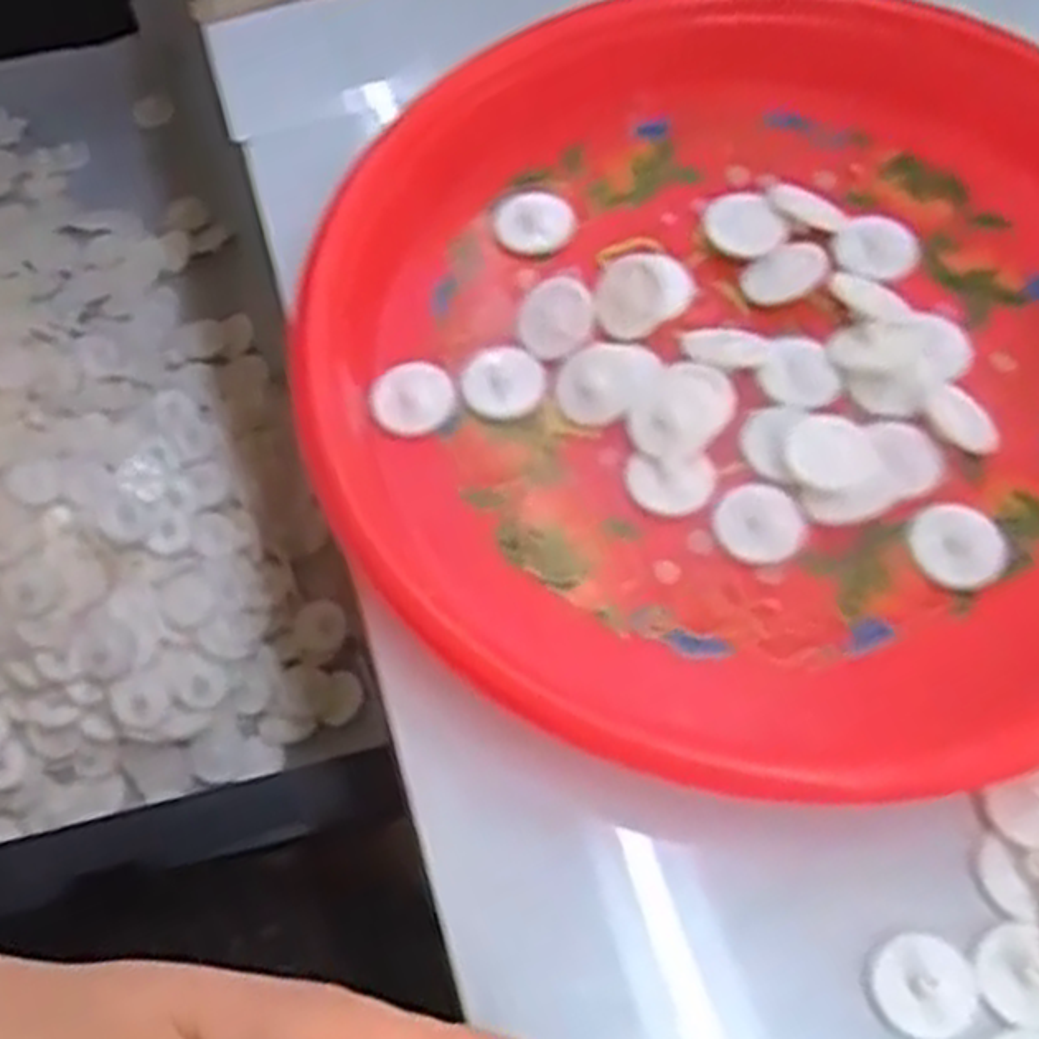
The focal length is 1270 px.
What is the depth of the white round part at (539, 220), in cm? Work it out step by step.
Edges: (492, 224), (577, 224)
Real span ≈ 2.4 cm
Span in pixels = 577 - 492 = 85 px
Distance = focal length × real span / span in pixels = 1270 × 2.4 / 85 = 35.9 cm
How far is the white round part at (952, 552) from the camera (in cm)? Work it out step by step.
Edges: (909, 547), (1008, 547)
Real span ≈ 2.4 cm
Span in pixels = 1008 - 909 = 99 px
Distance = focal length × real span / span in pixels = 1270 × 2.4 / 99 = 30.8 cm
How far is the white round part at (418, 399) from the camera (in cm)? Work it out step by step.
Edges: (368, 399), (457, 399)
Real span ≈ 2.4 cm
Span in pixels = 457 - 368 = 89 px
Distance = focal length × real span / span in pixels = 1270 × 2.4 / 89 = 34.2 cm
